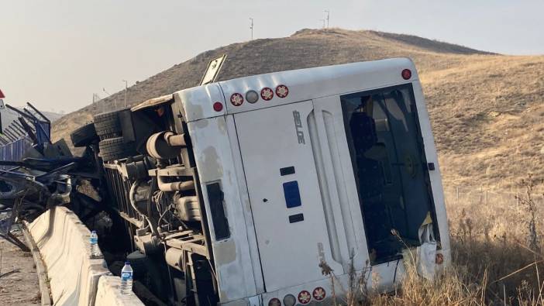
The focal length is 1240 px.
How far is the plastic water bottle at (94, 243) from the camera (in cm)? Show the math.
Endpoints: (94, 230), (95, 258)
Physical size ≈ 29.9 cm
Apparent size = √((95 − 94)² + (258 − 230)²) = 28 px
Distance from the camera = focal length × physical size ÷ apparent size = 1240 × 29.9 ÷ 28 = 1324.1 cm
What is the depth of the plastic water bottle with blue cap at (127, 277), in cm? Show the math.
Endpoints: (127, 261), (126, 293)
Physical size ≈ 23.4 cm
Apparent size = √((127 − 126)² + (293 − 261)²) = 32 px
Distance from the camera = focal length × physical size ÷ apparent size = 1240 × 23.4 ÷ 32 = 906.8 cm
